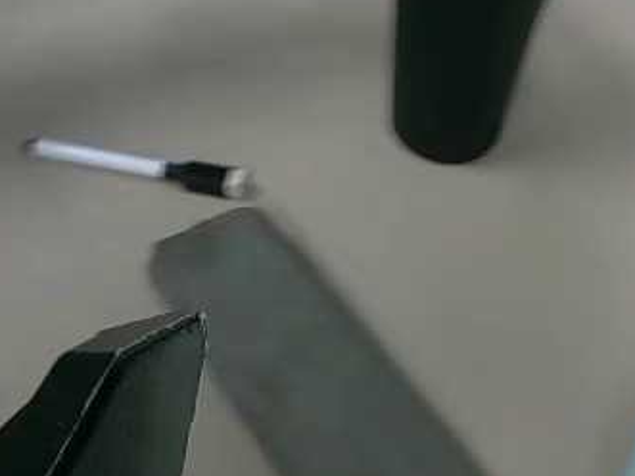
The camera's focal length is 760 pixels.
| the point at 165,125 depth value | 0.390 m |
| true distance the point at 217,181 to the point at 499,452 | 0.177 m |
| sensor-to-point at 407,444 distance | 0.261 m |
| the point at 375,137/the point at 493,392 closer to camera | The point at 493,392 |
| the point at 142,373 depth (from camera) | 0.083 m |
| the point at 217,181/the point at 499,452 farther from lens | The point at 217,181 |
